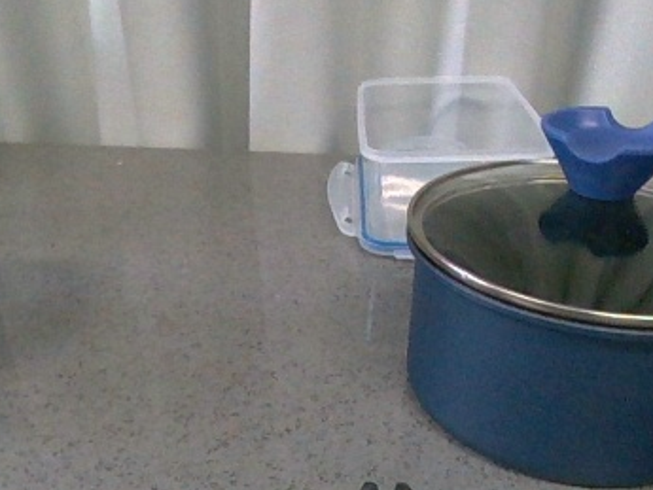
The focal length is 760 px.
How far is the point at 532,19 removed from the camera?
672mm

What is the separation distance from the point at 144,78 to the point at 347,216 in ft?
0.93

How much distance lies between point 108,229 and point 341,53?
27.8cm

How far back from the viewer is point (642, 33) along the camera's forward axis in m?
0.66

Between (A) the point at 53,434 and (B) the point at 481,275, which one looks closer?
(B) the point at 481,275

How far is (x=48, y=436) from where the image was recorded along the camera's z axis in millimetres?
347

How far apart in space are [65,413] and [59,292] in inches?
5.35

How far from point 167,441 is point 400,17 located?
0.49m

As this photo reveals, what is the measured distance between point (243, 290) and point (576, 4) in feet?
1.36

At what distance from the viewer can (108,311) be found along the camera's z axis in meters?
0.46

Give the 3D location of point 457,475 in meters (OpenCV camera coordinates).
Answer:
(0.058, 0.102, 0.327)

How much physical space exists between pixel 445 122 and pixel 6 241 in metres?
0.40

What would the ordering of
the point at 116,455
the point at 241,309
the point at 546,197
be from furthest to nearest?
the point at 241,309 → the point at 546,197 → the point at 116,455

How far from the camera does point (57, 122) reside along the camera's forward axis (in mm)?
772

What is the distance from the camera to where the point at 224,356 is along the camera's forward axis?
41.2 centimetres

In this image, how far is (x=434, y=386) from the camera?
0.35 metres

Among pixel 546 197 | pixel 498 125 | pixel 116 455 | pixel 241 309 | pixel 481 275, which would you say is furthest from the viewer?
pixel 498 125

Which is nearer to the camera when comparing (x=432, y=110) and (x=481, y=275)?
(x=481, y=275)

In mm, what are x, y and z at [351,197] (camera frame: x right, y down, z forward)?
(19, -35, 595)

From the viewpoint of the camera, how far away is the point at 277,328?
44.1 centimetres

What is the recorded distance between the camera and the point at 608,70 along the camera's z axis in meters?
0.69

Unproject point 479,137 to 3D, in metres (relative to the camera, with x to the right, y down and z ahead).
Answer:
(0.140, -0.097, 0.712)

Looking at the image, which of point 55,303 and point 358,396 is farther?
point 55,303
